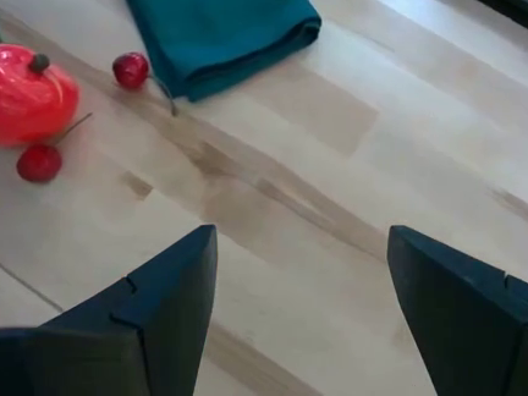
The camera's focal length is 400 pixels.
alignment offset from the tool axis to the cherry near (132, 65):
103 mm to the left, 33 mm up
approach-axis distance from fingertips to the teal cloth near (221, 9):
213 mm
the cherry near (132, 65) offset from fingertips along pointing direction:
167 mm
Vertical direction from the gripper's centerline to the teal cloth in wrist view:
up
